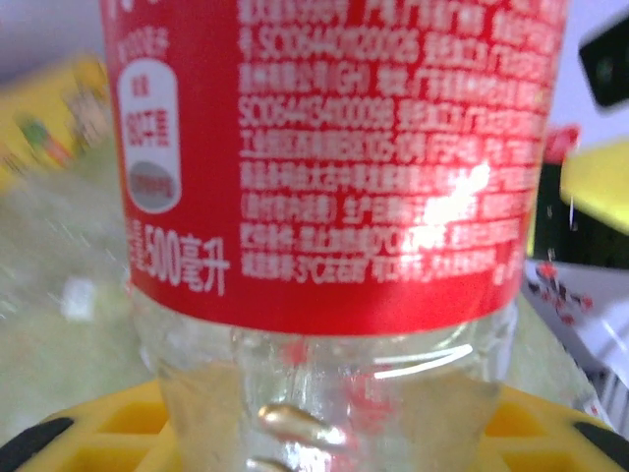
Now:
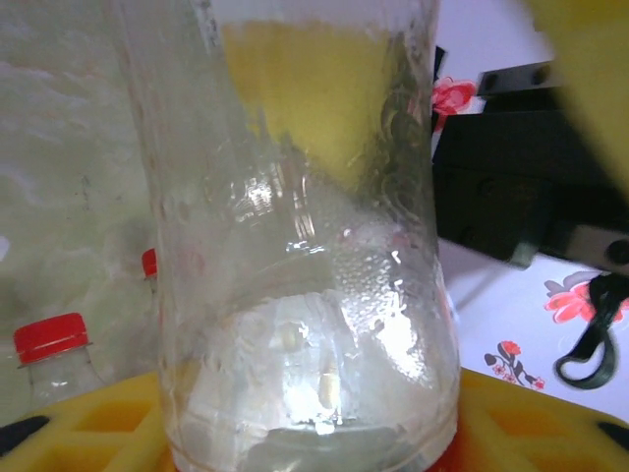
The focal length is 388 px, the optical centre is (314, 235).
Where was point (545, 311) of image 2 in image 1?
out of view
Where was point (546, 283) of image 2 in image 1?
out of view
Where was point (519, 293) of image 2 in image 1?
out of view
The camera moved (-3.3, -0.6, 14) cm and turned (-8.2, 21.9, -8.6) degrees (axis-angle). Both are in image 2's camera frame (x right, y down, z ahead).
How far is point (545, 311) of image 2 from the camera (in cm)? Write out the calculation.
Match in image 1: out of view, so can't triangulate
Depth by eye ≈ 58.3 cm
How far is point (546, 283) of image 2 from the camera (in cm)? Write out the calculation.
Match in image 1: out of view, so can't triangulate
Depth by eye ≈ 56.7 cm
